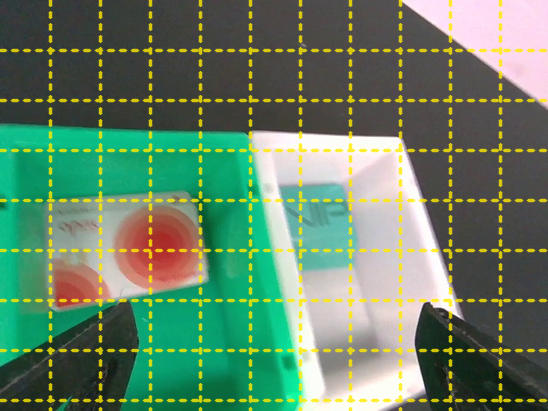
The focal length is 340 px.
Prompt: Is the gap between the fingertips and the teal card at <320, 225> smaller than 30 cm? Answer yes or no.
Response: yes

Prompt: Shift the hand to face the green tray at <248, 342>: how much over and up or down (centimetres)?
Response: 1.7 cm to the left / 7.9 cm down

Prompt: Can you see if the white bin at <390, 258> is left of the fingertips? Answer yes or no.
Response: no

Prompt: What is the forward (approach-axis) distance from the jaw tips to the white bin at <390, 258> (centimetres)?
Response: 14.1 cm

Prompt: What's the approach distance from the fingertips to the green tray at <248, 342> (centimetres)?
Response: 6.6 cm

